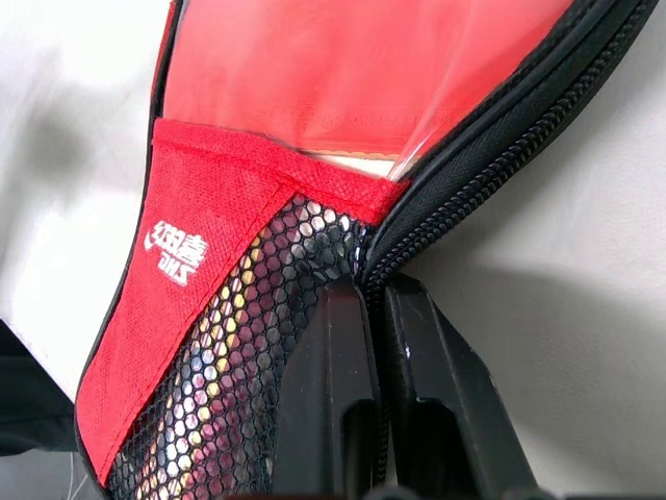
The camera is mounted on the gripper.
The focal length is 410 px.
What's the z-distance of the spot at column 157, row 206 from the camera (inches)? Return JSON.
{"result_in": 5.7}
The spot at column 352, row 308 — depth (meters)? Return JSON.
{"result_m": 0.073}
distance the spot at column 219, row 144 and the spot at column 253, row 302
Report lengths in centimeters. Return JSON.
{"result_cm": 5.1}
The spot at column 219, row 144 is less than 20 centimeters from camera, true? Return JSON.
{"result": true}
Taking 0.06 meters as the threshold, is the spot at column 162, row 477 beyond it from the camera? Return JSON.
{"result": true}
